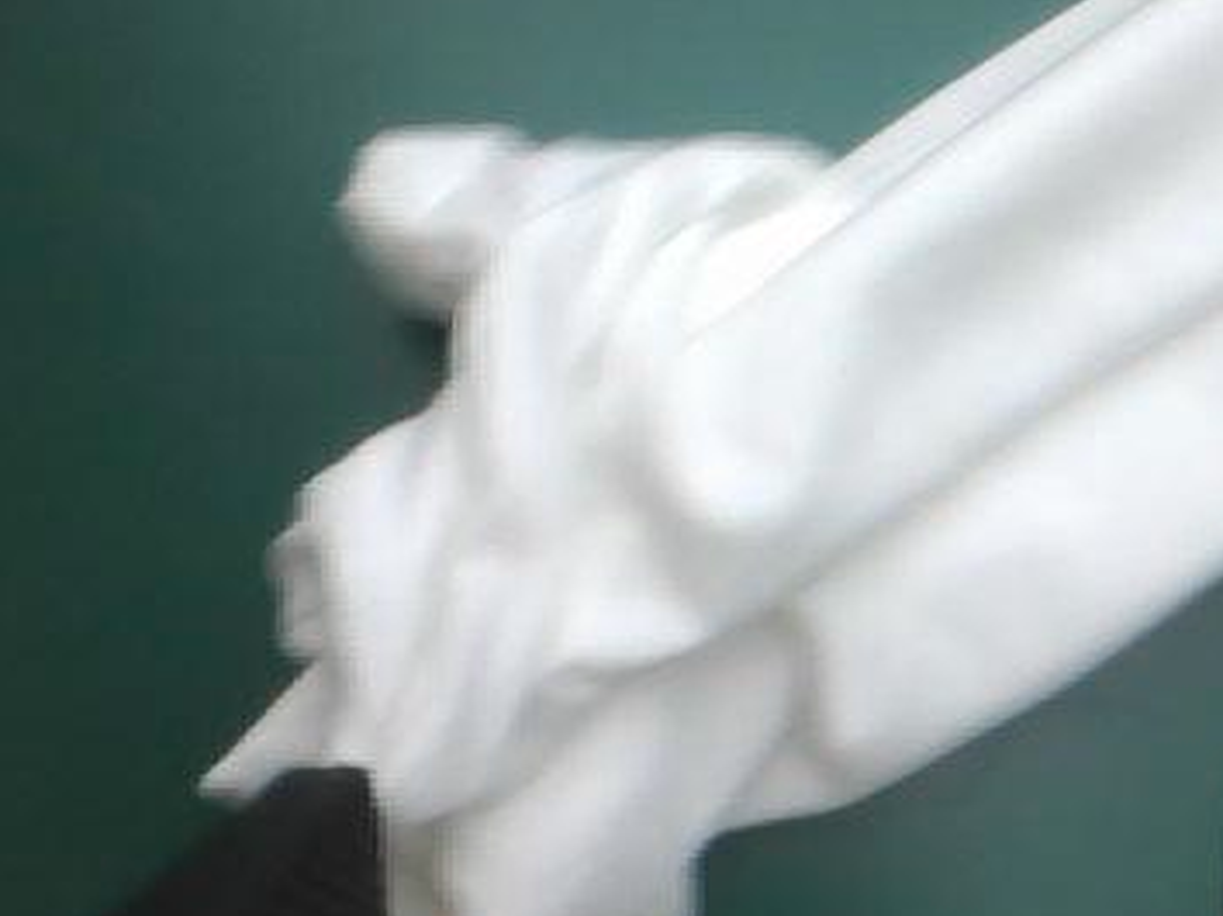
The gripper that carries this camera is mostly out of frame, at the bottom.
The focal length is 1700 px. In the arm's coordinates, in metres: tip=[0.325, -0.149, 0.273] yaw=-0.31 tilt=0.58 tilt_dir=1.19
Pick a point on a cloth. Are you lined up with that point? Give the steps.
Cloth: pixel (806, 461)
Going straight down, the gripper lands at: (773, 845)
Error right in the picture ≈ 0.008 m
Error up in the picture ≈ 0.069 m
Picture right, in the arm's axes = (cos(yaw), sin(yaw)) = (cos(-0.31), sin(-0.31)) = (0.952, -0.305)
Picture up, in the arm's axes = (-sin(yaw), cos(yaw)) = (0.305, 0.952)
Move = error right × picture right + error up × picture up = 0.008 × (0.952, -0.305) + 0.069 × (0.305, 0.952) = (0.029, 0.063) m
Goal = tip + move = (0.325, -0.149) + (0.029, 0.063) = (0.354, -0.086) m
Length of the move = √(0.029² + 0.063²) = 0.069 m
Lined up (within 0.02 m)? 0.069 ≥ 0.02, so no
